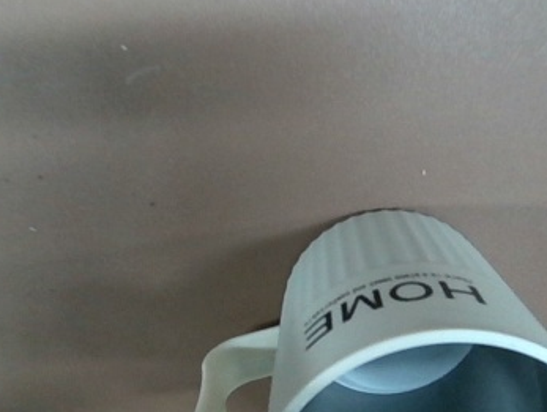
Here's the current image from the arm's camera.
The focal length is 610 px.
Under 50 cm from the camera, pixel column 426, row 67? (Y/N)
Y
From the camera, how far is pixel column 87, row 142?
21.2 cm
In this picture, how far from the camera is pixel column 16, row 152?
21.4 cm
